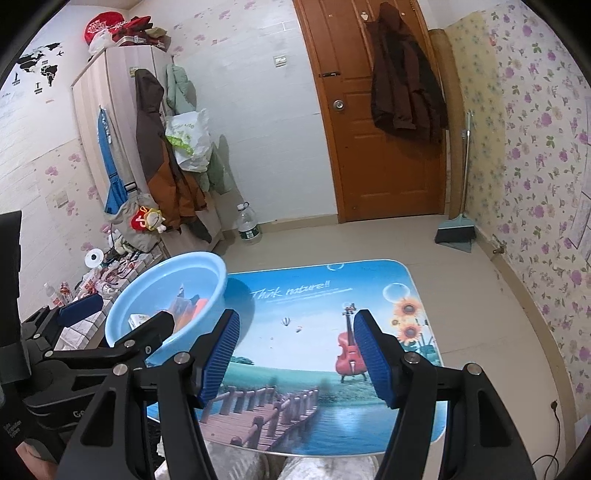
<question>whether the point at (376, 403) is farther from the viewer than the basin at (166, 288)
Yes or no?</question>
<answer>no</answer>
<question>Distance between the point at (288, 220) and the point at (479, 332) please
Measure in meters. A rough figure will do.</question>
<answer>1.52</answer>
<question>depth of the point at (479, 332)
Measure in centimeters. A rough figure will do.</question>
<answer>72</answer>
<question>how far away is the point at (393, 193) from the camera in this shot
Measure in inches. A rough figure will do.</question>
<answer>61</answer>
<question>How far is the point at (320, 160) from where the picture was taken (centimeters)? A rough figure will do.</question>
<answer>150</answer>
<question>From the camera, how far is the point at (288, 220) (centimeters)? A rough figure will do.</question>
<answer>180</answer>
